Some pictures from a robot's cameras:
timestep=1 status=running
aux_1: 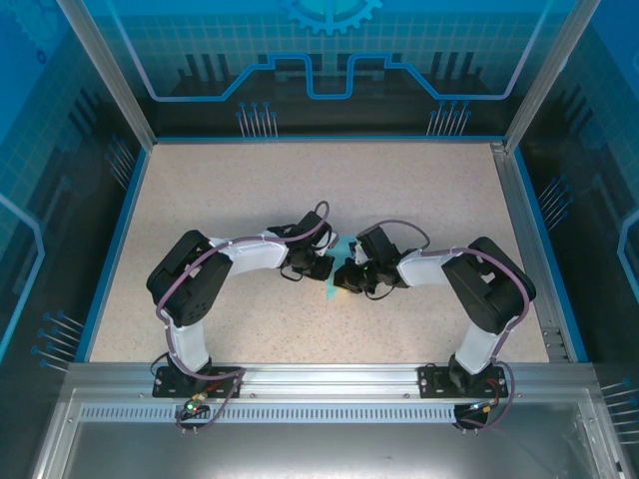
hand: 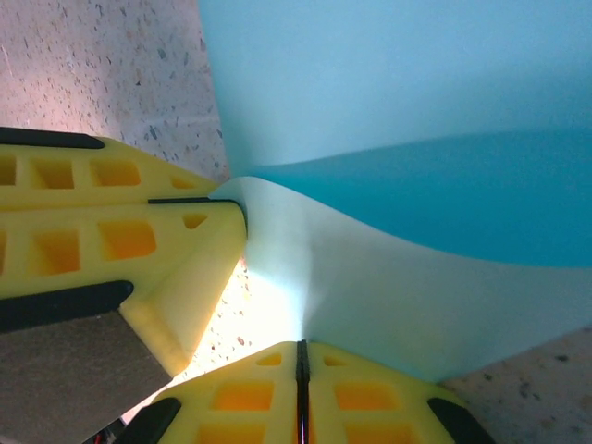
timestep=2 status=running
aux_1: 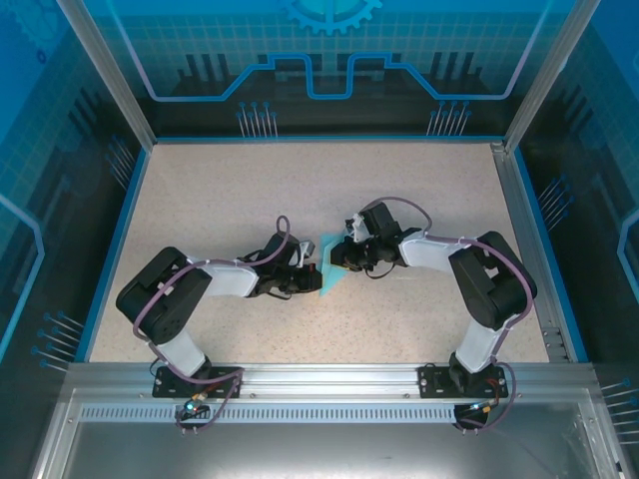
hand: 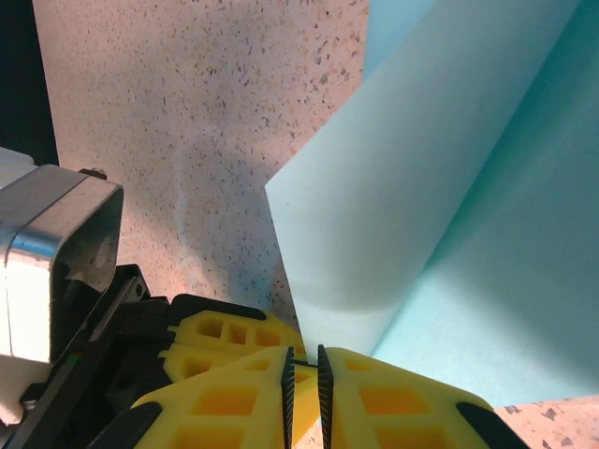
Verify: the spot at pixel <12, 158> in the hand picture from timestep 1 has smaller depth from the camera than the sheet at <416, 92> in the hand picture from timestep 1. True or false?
False
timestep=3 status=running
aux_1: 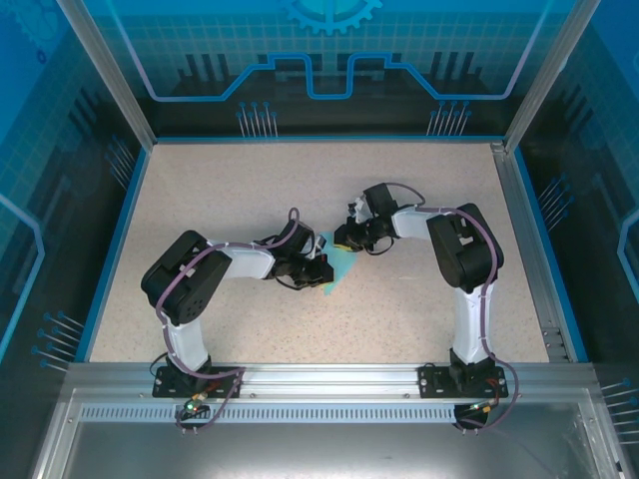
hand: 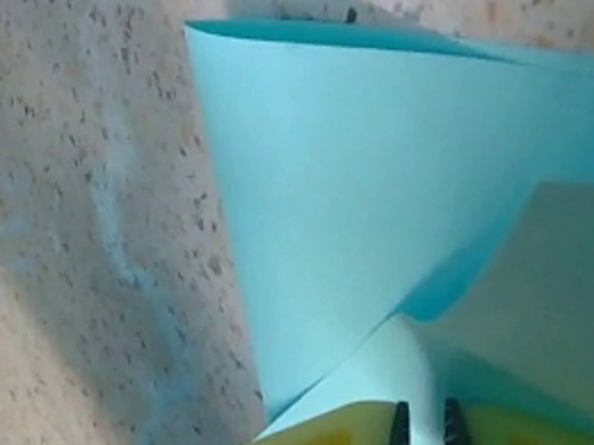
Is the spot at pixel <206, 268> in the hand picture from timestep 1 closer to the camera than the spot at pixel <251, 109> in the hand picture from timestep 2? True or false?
True
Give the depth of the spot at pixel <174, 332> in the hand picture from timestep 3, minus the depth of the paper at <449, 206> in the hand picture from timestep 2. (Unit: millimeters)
66 mm
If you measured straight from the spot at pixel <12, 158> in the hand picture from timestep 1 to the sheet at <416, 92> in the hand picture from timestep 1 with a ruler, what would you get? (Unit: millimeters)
81 mm
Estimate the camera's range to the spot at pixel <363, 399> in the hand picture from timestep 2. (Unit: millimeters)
68 mm
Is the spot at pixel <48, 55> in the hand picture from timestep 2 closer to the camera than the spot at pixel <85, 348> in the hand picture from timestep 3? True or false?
False
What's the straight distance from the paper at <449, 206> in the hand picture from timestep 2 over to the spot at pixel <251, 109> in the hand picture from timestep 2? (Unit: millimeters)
102 mm
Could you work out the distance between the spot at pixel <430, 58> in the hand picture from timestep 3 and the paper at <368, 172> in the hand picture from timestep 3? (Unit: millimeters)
18 mm
